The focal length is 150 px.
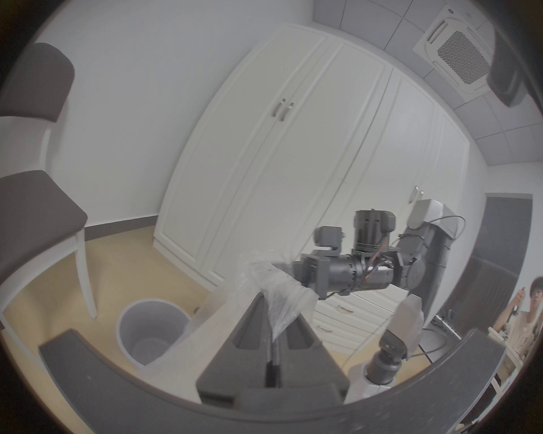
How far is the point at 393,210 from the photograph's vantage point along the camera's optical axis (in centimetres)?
57.4

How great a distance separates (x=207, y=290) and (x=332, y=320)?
0.74 meters

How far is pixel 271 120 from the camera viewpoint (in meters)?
0.61

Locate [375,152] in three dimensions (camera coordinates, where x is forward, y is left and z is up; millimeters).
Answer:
(560, -485, 304)

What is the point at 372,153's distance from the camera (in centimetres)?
56.3

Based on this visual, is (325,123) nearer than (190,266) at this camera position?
Yes

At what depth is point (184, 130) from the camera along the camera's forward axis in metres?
0.81

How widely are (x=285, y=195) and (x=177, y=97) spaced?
0.85 meters

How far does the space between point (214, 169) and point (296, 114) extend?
0.47 m

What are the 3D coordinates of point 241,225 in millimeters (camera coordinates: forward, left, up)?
(686, 142, -39)

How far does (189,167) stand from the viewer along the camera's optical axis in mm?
690

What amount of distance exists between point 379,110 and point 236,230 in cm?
95.0

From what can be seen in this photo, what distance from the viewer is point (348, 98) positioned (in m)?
0.54

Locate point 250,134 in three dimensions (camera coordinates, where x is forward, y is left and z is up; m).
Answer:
(0.630, 0.099, 0.391)

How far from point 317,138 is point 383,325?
1141mm

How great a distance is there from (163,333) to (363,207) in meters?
0.96

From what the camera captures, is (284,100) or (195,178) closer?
(284,100)

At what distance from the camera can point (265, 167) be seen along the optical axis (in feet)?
2.10

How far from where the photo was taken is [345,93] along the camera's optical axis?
540mm

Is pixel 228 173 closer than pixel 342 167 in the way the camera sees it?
No

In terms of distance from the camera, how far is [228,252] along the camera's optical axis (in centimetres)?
71.4
